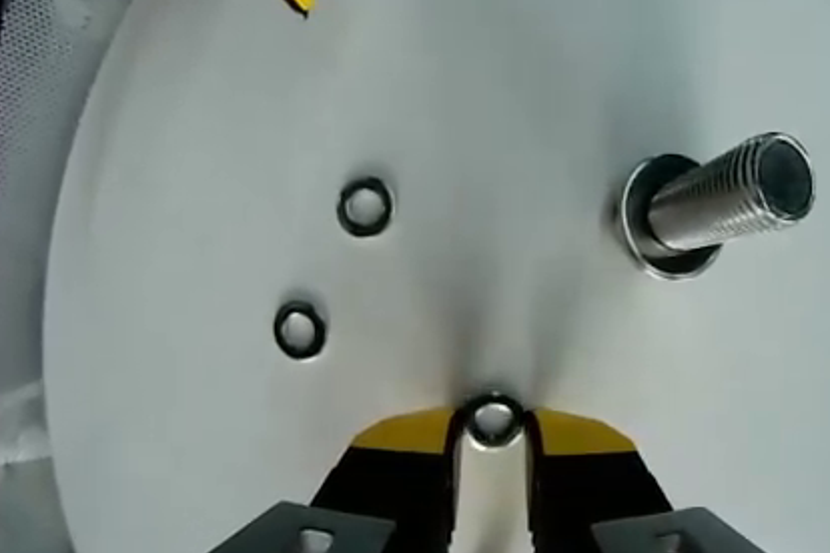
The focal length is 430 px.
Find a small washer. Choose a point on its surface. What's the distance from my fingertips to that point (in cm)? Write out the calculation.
Where the fingertips would meet: at (484, 421), depth ≈ 12.5 cm
Small washer: at (363, 213), depth ≈ 13.1 cm
Ahead = object depth − fingertip depth = 13.1 − 12.5 = 0.6 cm
Right of the fingertips ≈ -3.8 cm
Down from the fingertips ≈ -6.6 cm
Straight-line distance = √(ahead² + right² + down²) = √(0.6² + (-3.8)² + (-6.6)²) = 7.6 cm
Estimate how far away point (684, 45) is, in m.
0.139
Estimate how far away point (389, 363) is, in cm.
12.4
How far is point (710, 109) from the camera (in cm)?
13.5
